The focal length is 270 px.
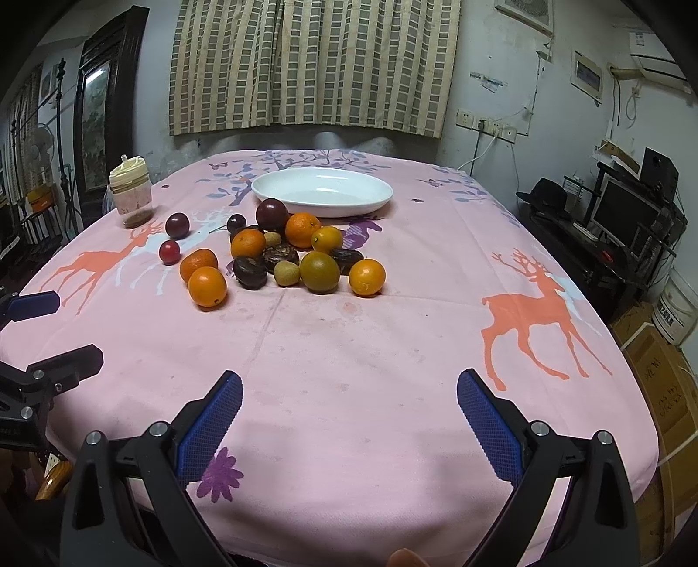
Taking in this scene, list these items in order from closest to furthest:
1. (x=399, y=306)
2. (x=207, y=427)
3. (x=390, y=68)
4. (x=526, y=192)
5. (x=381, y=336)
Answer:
(x=207, y=427) → (x=381, y=336) → (x=399, y=306) → (x=390, y=68) → (x=526, y=192)

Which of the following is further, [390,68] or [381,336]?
[390,68]

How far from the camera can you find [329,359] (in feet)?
0.645

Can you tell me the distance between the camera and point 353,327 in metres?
0.226

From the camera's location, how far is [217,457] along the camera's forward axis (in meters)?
0.123

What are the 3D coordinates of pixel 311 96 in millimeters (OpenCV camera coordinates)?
(-171, -875, 925)

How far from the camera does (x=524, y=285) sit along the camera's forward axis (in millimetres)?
299

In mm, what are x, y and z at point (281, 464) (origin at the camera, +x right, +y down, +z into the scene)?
(-39, 95, 127)

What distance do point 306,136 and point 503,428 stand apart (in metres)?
1.380

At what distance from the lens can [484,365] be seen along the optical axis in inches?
7.91

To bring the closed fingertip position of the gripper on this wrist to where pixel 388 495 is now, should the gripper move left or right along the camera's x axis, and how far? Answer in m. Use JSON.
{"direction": "right", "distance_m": 0.020}

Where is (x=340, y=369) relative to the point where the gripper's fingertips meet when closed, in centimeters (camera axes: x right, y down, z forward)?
(-0.8, 1.6, 6.1)

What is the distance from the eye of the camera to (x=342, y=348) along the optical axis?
20.7cm

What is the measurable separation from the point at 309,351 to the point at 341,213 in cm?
23.8

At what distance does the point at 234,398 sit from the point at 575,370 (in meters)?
0.293

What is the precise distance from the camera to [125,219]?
348 mm

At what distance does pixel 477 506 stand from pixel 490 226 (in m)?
0.447

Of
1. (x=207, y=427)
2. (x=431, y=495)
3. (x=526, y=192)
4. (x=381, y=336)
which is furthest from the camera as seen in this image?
(x=526, y=192)

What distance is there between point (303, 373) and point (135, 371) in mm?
143

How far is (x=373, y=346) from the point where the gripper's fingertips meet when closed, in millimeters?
84

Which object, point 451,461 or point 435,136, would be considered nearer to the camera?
point 451,461

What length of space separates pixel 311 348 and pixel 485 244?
32.1cm

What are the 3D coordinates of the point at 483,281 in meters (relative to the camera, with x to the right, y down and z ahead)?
(0.161, -0.019, 0.298)

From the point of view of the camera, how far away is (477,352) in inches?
8.35

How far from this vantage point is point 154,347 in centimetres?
18.2

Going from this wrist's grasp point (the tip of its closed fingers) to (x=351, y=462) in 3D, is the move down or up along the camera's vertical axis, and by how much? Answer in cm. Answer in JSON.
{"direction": "down", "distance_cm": 5.9}

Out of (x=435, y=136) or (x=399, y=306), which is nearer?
(x=399, y=306)
